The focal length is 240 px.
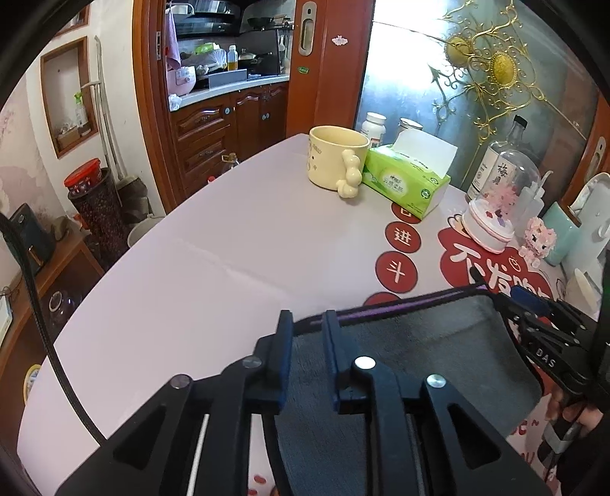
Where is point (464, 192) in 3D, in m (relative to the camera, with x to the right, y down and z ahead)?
(0.375, -0.153, 0.437)

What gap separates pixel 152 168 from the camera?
880 mm

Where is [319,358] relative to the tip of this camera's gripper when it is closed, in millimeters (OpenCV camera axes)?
(13, 47, 50)

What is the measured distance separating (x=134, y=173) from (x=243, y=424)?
4.562 ft

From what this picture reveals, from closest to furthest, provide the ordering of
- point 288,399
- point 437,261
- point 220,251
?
point 288,399 → point 220,251 → point 437,261

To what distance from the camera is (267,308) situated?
0.22m

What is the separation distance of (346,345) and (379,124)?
0.45 m

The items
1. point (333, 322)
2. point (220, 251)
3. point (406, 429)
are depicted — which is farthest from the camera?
point (220, 251)

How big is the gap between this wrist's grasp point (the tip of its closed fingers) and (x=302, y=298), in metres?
0.10

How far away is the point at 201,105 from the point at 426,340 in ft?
4.33

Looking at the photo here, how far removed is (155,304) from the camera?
0.670ft

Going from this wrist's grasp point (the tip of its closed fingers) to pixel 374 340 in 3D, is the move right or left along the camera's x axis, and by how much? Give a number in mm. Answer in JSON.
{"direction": "right", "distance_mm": 64}

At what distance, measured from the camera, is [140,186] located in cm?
100.9

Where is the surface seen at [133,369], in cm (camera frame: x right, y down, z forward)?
(-15.7, 10.2, 15.7)

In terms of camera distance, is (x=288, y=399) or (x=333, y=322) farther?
(x=288, y=399)

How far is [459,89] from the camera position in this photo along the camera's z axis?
329 mm

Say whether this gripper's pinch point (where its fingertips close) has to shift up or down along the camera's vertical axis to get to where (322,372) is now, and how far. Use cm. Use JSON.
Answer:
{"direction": "down", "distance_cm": 5.7}

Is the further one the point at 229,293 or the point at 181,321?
the point at 229,293

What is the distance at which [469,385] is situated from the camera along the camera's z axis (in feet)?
0.52

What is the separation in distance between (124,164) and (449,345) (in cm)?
152.4

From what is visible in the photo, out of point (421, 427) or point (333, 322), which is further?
point (333, 322)

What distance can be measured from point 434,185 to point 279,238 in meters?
0.24

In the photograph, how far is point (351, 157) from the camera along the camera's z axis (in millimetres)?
288

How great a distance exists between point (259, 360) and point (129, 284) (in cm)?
22.7

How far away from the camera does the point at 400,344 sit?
193 mm

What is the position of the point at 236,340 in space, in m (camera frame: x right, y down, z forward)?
(-0.059, 0.072, 0.193)

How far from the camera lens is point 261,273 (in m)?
0.24
